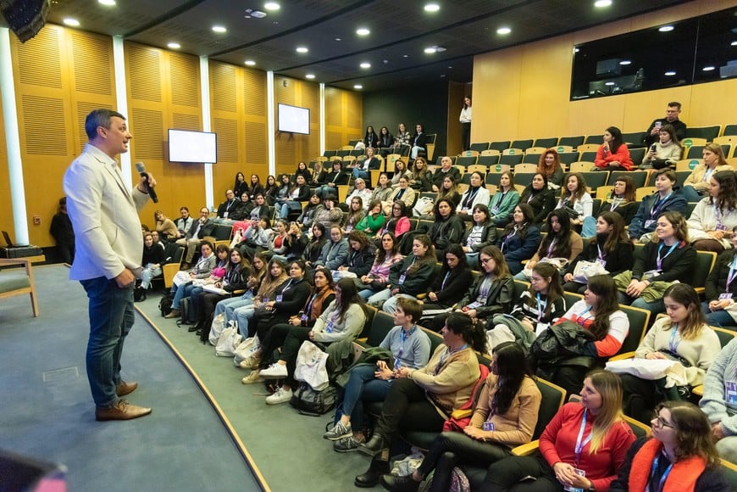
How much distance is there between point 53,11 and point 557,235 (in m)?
8.28

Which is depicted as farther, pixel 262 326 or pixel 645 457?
pixel 262 326

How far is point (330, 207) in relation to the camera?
6.87 m

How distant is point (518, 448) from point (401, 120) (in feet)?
40.5

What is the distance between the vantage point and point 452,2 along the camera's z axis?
6.66 meters

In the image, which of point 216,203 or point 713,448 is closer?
point 713,448

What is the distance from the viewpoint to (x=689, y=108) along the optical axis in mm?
7047

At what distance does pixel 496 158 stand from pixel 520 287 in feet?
16.8

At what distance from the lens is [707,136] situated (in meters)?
6.26

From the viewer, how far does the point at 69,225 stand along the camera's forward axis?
322 inches

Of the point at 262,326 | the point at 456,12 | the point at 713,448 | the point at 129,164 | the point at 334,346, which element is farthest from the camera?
the point at 129,164

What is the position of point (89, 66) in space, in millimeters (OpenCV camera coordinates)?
(-5211, -3345, 8438)

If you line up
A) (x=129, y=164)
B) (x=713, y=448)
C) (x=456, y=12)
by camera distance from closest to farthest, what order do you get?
(x=713, y=448) < (x=456, y=12) < (x=129, y=164)

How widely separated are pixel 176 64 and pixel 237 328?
768cm

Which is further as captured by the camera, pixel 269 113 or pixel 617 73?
pixel 269 113

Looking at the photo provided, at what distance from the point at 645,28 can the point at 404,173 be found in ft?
14.8

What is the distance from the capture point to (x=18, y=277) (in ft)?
15.3

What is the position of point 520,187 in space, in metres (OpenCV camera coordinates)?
(2.08, -0.80, 6.20)

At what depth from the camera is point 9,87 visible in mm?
7621

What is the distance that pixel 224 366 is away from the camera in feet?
12.9

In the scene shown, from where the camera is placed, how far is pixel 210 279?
5312 millimetres

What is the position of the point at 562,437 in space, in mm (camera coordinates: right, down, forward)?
(824, 813, 1923)

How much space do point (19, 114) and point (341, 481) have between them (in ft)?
28.5
